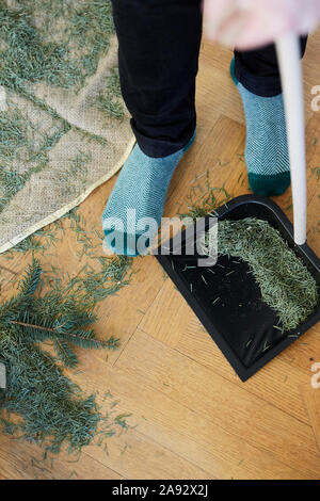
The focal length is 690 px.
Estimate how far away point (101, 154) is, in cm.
130.0
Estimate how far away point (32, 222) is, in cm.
127.8
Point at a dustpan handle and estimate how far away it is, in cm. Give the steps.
Pixel: (294, 128)
Endpoints: (288, 34), (303, 243)
Span in pixels = √((303 − 288)² + (243 − 34)²) = 210 px
True span ≈ 24.3 cm
Distance = focal length × true span ÷ span in pixels = 690 × 24.3 ÷ 210 = 79.8 cm
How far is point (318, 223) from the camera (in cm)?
124.5
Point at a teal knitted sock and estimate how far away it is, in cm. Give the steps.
Pixel: (265, 142)
Endpoints: (233, 60), (273, 194)
Span in pixels = √((273 − 233)² + (194 − 60)²) = 140 px
True span ≈ 24.7 cm
Distance = focal length × true span ÷ span in pixels = 690 × 24.7 ÷ 140 = 121.7 cm
